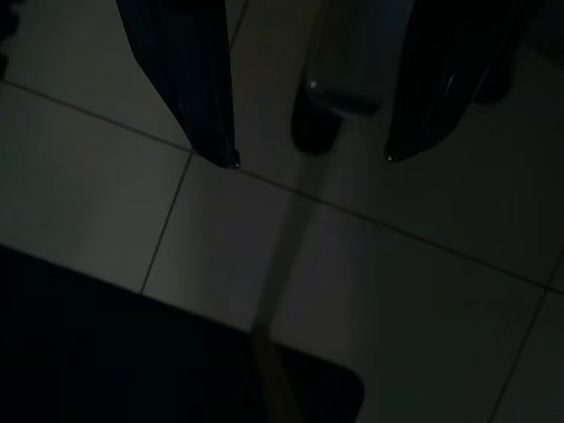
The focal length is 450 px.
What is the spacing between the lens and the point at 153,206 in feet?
2.187

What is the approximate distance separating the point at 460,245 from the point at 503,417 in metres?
0.300

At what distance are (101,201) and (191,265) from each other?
0.167 metres

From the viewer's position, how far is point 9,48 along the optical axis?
632mm

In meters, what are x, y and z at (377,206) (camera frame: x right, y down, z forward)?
(0.145, -0.007, 0.674)

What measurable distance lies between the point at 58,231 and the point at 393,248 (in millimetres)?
512

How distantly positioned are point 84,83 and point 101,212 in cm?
19.1

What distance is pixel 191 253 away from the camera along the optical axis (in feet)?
2.217

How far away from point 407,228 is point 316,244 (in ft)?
0.467

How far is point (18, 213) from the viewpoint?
0.660 metres

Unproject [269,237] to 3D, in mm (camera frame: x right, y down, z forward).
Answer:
(-19, 40, 676)

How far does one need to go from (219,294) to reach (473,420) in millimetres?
463

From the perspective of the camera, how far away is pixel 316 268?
68.2cm

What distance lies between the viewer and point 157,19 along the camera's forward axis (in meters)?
0.068

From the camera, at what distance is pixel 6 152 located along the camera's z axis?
0.649m

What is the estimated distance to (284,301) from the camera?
68.6cm

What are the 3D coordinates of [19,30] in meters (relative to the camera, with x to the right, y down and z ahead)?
(-0.380, -0.262, 0.630)

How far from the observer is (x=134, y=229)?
2.196 feet
